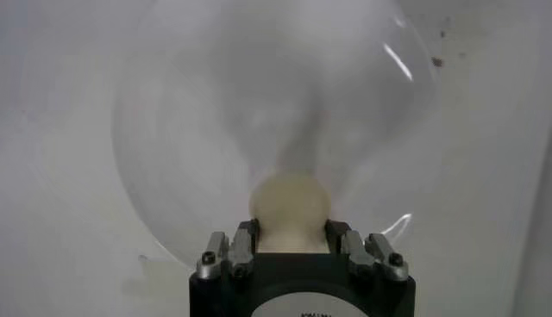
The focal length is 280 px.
depth reading for the point at (399, 54) ... 27.7 cm
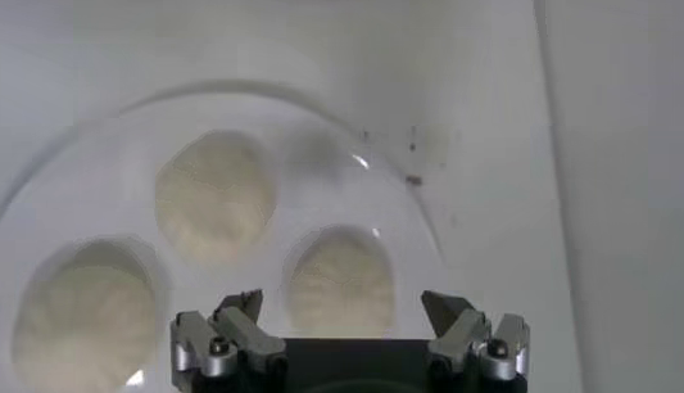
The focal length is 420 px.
depth reading for the point at (288, 252) ... 31.9 cm
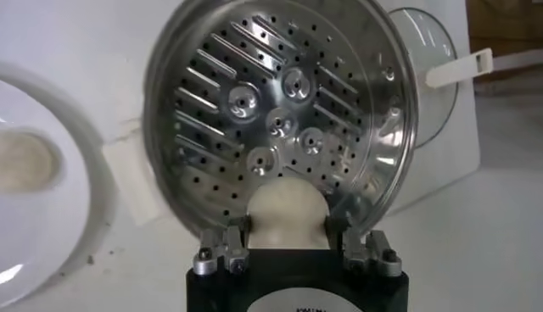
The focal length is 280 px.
depth reading for the point at (168, 100) ... 28.9 cm
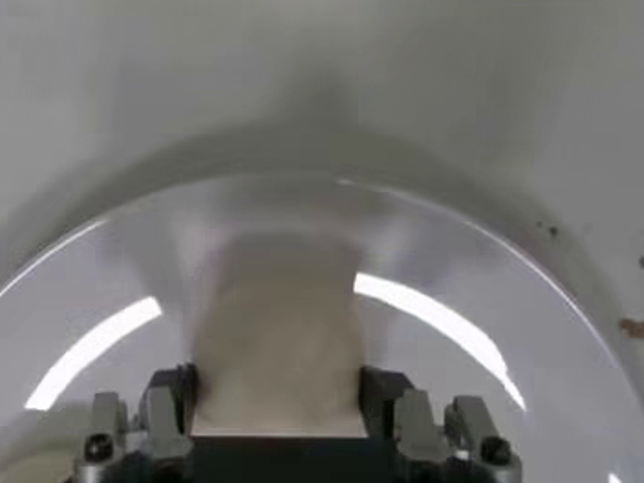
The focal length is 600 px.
depth reading for the point at (352, 236) ... 24.8 cm
